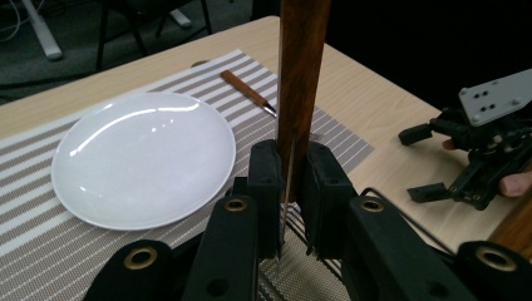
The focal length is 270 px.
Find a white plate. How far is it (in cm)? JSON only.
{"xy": [143, 162], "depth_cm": 32.2}
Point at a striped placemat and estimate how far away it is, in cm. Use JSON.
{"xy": [55, 248], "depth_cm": 25.7}
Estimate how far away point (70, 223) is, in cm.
27.2
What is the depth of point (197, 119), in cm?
36.7
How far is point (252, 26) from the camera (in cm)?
56.2
